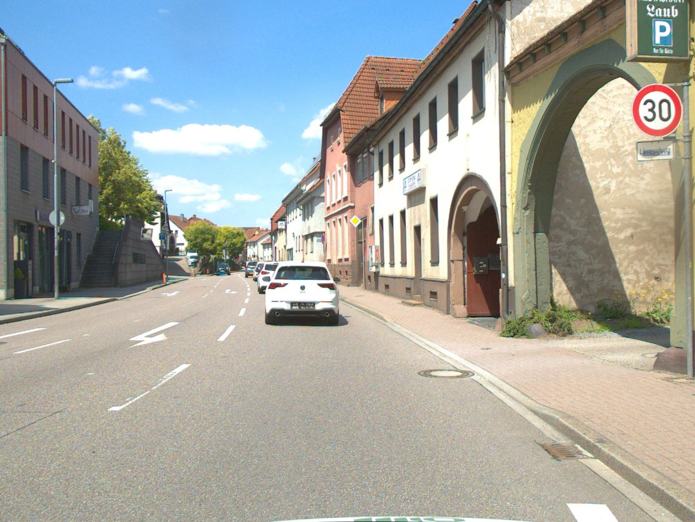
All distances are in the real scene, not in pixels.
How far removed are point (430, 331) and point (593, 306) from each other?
3325 mm

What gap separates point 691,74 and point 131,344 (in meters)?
9.71

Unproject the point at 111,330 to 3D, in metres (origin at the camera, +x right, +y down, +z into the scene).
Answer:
(-5.16, 1.45, 15.57)

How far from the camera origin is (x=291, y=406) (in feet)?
24.0

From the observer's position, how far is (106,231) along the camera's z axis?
149 ft

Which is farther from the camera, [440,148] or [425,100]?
[425,100]

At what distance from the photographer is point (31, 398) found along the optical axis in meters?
7.88

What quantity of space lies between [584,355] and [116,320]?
41.8 feet

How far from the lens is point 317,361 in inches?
413

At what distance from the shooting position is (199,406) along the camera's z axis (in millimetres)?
7240

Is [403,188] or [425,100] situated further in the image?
[403,188]

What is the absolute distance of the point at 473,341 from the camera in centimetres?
1253

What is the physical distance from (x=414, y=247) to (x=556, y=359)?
12180 millimetres

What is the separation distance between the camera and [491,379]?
890 centimetres

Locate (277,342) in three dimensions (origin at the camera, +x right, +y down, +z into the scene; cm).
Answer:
(-128, 141, 1287)

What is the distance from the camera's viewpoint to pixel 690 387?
7338mm

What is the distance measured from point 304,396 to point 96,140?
4160 cm

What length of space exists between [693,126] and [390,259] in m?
18.7

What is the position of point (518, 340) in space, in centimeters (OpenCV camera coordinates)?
(302, 133, 1224)

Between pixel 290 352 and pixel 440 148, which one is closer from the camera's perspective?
pixel 290 352

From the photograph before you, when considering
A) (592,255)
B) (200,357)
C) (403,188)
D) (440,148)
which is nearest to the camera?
(200,357)

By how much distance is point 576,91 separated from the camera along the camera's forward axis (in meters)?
11.4

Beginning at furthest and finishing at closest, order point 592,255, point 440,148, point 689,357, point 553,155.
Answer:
point 440,148 > point 592,255 > point 553,155 > point 689,357
